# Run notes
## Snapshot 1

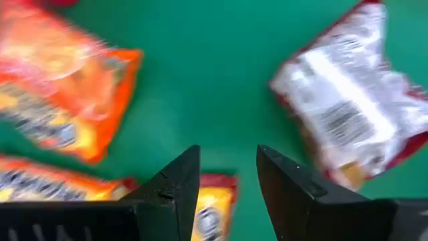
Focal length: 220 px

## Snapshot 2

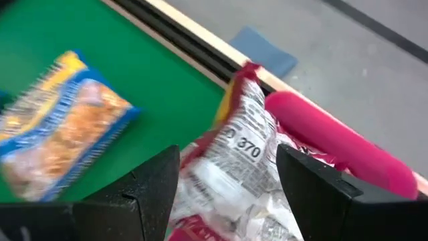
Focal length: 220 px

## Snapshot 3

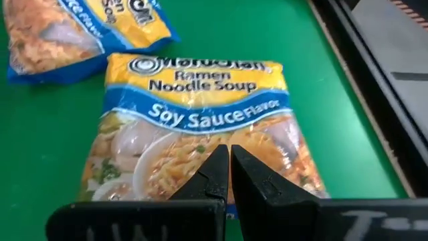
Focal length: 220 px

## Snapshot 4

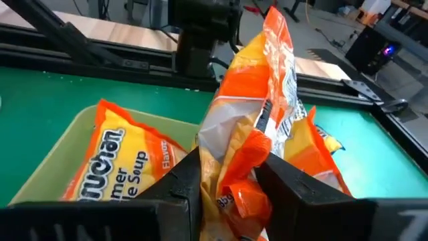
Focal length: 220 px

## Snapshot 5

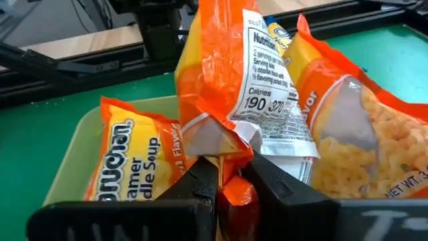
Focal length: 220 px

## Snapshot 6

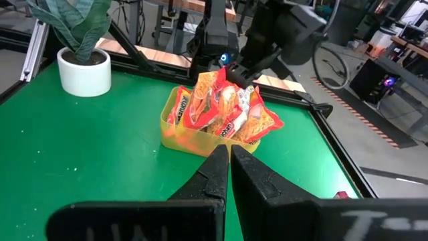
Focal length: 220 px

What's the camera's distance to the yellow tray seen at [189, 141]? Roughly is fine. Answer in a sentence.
Its depth is about 39 centimeters.
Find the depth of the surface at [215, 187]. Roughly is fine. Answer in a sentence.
That's 6 centimeters.
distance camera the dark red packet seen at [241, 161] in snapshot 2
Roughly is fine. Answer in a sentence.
I'd say 11 centimeters.
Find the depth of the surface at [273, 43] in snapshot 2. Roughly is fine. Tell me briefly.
Estimated at 120 centimeters.
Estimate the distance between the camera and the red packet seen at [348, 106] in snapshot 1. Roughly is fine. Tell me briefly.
About 14 centimeters from the camera.
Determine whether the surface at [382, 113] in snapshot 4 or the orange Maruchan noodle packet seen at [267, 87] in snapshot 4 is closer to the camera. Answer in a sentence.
The orange Maruchan noodle packet seen at [267, 87] in snapshot 4 is nearer.
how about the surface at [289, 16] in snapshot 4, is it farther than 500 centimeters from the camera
no
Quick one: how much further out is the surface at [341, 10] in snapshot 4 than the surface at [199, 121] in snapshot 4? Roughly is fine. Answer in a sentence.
I'd say 405 centimeters.
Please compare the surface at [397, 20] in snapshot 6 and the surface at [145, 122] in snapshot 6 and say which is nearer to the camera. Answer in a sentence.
The surface at [145, 122] in snapshot 6 is the nearer one.
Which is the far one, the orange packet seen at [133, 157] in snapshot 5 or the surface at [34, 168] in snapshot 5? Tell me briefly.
the surface at [34, 168] in snapshot 5
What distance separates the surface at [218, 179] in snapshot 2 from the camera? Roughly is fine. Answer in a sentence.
It's 11 centimeters away.
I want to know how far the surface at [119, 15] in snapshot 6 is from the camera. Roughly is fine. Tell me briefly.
About 165 centimeters from the camera.
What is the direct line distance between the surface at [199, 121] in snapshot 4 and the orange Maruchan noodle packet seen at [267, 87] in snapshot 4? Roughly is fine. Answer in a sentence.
My estimate is 20 centimeters.
